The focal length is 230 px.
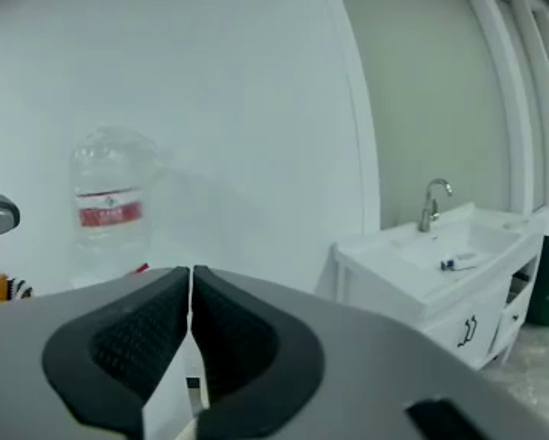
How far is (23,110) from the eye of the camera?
62.0cm

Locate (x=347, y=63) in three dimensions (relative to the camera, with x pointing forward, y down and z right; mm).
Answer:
(972, -715, 401)

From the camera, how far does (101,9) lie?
60.2 centimetres

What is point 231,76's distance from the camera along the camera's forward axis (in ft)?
2.838

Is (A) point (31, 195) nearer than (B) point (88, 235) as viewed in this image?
No

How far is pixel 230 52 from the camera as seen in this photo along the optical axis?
83.6cm

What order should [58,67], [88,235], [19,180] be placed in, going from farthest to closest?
[19,180] → [58,67] → [88,235]

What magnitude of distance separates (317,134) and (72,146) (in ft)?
3.810

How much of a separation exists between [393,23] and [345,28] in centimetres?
54.1

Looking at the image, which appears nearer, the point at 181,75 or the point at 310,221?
the point at 181,75

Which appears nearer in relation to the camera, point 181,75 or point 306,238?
point 181,75

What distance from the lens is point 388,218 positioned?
4.376 feet

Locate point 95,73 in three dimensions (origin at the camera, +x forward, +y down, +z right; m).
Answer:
(0.692, -0.657, -0.812)

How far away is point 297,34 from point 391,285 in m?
1.097

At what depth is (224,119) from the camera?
902 mm

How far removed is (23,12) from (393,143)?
2393 mm

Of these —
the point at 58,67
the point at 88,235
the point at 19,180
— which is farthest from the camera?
the point at 19,180

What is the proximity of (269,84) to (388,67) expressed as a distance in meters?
0.808

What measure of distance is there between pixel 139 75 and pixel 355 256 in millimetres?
1236

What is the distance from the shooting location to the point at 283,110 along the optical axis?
955 mm

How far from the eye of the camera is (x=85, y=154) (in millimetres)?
502

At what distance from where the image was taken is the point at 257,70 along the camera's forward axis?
2.907ft

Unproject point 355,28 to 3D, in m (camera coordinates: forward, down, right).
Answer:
(1.079, -1.049, 0.559)
